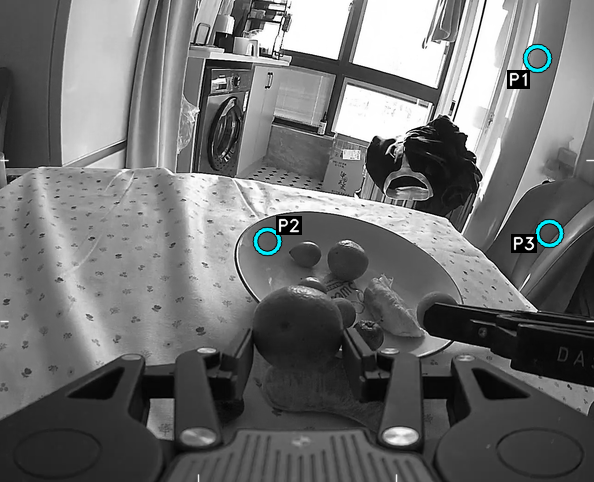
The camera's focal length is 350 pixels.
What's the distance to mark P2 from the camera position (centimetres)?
I'd say 33 centimetres.
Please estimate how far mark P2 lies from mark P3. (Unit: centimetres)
Best guess: 107 centimetres.
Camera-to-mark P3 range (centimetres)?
The camera is 94 centimetres from mark P3.
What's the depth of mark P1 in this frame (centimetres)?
The depth is 92 centimetres.
